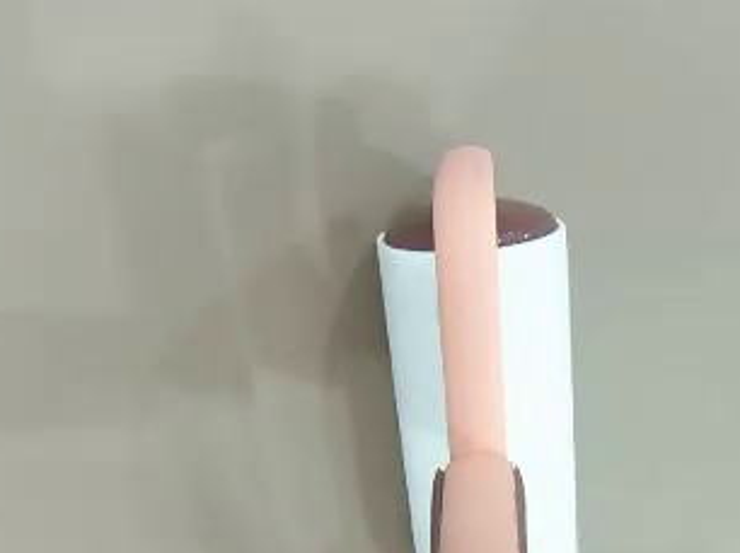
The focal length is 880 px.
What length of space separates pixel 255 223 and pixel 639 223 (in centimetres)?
12.7

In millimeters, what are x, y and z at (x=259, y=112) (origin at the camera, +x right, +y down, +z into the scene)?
(-26, -39, 204)

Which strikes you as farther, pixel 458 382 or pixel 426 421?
pixel 426 421

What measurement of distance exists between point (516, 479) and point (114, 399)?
9.6 cm

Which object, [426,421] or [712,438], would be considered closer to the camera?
[426,421]

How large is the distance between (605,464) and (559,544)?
3.28 inches

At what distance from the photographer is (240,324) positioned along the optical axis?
0.21 meters

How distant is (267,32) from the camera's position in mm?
202

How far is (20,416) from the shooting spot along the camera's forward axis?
187 mm

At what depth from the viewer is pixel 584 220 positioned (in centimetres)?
25.7

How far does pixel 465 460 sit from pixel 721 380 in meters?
0.18

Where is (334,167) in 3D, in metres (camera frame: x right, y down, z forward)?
(-0.009, -0.027, 0.216)

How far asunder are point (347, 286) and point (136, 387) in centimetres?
5.9

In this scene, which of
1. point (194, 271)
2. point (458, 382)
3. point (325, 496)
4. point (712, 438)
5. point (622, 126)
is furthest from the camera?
point (712, 438)

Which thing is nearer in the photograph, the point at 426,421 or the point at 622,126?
the point at 426,421

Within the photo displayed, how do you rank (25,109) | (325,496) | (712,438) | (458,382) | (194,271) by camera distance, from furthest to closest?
1. (712,438)
2. (325,496)
3. (194,271)
4. (25,109)
5. (458,382)

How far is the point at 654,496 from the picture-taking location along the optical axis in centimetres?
29.3

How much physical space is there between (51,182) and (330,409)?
0.299 ft

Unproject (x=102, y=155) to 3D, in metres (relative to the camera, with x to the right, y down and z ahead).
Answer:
(-0.059, -0.028, 0.188)

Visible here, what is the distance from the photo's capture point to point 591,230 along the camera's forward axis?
25.9 centimetres

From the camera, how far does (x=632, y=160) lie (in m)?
0.26

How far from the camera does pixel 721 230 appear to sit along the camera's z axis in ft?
0.94

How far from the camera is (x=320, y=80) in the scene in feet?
0.69
